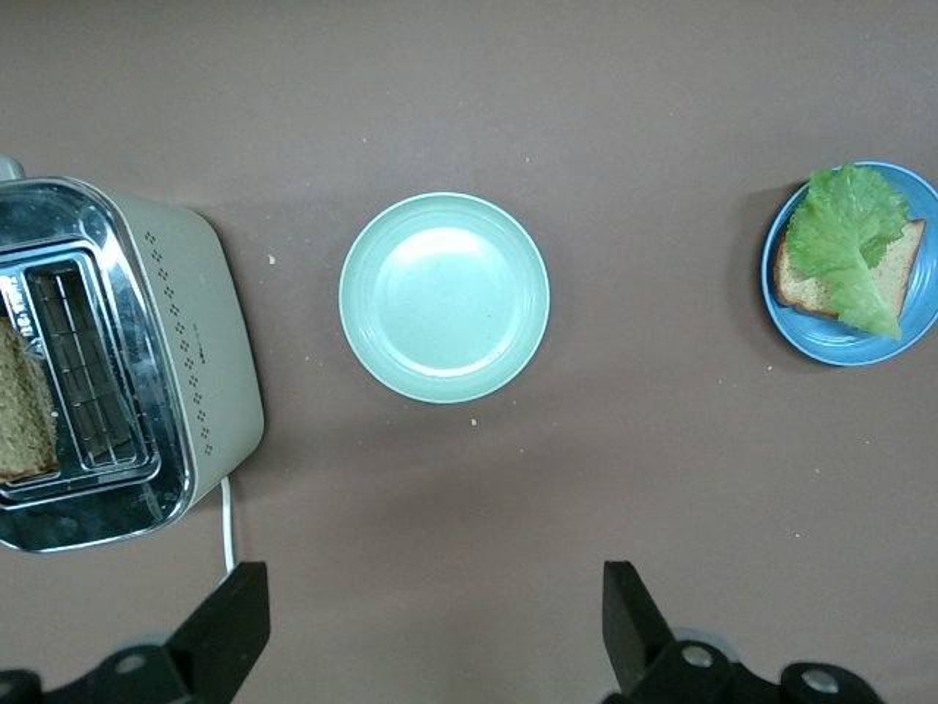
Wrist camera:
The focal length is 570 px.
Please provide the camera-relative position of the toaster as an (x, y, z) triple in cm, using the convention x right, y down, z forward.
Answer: (-23.0, -3.3, 37.0)
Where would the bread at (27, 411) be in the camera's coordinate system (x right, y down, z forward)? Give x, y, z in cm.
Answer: (-29.9, 3.6, 37.7)
